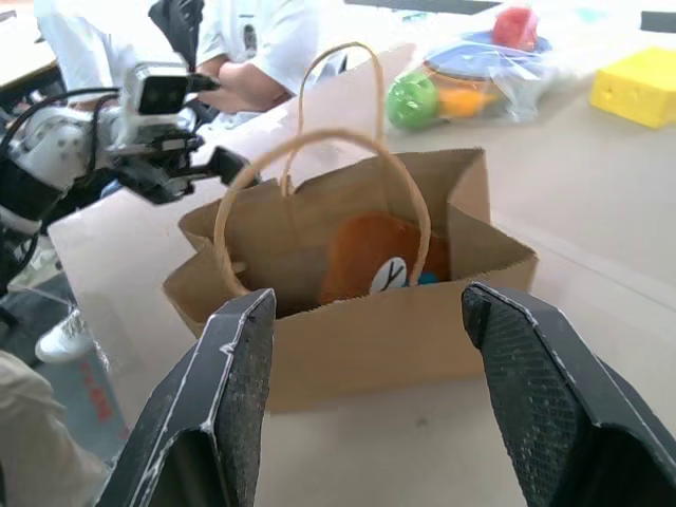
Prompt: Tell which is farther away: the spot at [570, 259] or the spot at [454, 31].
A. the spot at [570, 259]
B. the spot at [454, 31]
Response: B

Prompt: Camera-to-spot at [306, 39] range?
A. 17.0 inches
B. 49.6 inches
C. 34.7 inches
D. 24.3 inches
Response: C

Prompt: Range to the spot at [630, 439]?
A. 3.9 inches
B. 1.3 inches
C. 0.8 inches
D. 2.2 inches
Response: D

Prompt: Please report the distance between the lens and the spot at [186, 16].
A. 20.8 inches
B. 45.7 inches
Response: B

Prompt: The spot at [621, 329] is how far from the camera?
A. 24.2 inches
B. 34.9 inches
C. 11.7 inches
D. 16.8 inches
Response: C

